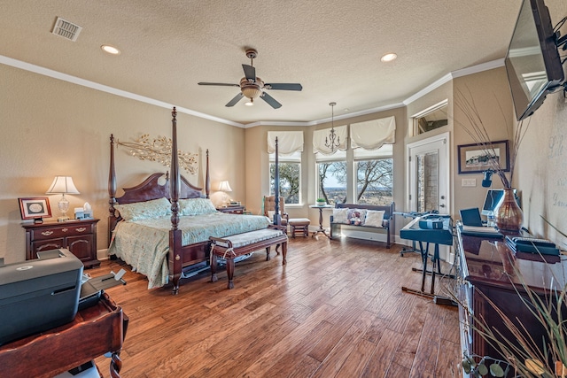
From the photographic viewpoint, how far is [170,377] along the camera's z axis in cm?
160

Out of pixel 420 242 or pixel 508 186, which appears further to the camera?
pixel 420 242

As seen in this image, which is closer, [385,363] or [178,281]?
[385,363]

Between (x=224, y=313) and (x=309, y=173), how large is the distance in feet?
14.7

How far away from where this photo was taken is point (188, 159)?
5301mm

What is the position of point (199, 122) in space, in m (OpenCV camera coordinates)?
(-1.95, -1.55, 5.56)

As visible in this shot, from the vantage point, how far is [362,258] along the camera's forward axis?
405cm

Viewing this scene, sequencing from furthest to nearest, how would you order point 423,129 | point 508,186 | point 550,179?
point 423,129
point 508,186
point 550,179

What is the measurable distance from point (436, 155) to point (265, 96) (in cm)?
308

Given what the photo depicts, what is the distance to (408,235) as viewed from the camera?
2.62 meters

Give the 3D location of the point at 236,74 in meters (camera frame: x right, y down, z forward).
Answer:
(-0.70, -1.71, 3.58)

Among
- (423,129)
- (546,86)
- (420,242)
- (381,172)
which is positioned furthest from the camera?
(381,172)

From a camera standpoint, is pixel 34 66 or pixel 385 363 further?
pixel 34 66

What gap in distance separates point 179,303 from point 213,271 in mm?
621

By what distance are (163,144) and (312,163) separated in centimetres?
353

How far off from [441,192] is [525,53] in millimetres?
2827

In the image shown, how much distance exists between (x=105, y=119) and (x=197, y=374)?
14.1 feet

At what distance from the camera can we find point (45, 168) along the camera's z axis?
3529mm

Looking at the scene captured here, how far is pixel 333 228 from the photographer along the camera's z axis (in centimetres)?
557

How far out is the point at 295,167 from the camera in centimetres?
655

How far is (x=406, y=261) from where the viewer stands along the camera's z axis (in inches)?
153

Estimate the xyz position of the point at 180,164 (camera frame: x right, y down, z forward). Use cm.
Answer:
(-223, -54, 516)

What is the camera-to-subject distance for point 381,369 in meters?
1.68
